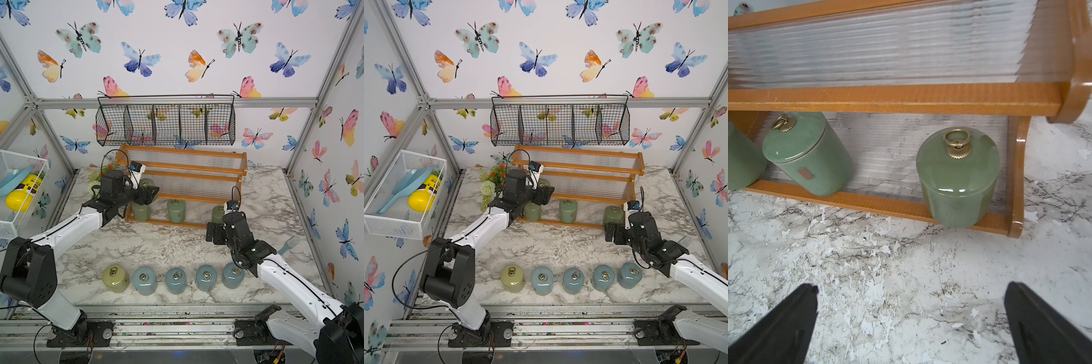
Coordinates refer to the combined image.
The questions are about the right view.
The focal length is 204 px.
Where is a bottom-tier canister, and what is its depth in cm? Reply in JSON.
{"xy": [958, 176], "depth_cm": 17.2}
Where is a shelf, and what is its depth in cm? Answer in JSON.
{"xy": [865, 97], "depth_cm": 15.7}
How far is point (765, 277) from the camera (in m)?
0.288
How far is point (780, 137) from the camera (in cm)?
22.9
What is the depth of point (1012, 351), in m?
0.200
